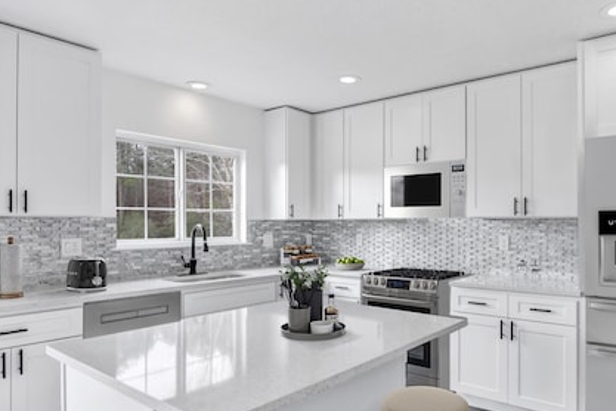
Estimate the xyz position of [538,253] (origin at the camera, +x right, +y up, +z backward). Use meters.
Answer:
(1.82, -0.38, -3.49)

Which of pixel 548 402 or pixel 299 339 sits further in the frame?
pixel 548 402

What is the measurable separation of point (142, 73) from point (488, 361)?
3.31 metres

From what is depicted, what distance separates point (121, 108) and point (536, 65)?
3068 mm

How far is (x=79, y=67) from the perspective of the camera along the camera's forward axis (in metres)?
3.11

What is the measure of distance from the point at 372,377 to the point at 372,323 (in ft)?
0.80

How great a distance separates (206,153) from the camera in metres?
4.34

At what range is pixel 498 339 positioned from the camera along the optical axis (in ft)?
10.3

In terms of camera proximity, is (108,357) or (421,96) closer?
(108,357)

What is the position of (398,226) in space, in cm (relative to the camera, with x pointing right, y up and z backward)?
(89, -21, -447)

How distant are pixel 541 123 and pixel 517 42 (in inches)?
26.1

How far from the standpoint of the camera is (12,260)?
281cm

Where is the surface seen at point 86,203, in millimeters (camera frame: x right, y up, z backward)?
(-1401, 8, -3122)

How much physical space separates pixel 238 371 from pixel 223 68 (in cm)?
258

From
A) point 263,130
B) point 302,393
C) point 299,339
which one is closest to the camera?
point 302,393

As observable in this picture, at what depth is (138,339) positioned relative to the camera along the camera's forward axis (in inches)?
72.4

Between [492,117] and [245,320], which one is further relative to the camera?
[492,117]

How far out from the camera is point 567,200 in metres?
3.09

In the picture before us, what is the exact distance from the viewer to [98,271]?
10.1 feet

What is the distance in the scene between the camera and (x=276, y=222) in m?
4.86

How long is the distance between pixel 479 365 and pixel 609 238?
4.30ft

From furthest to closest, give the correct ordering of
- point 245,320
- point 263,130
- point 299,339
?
point 263,130 > point 245,320 > point 299,339

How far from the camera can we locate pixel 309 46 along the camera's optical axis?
9.95 feet
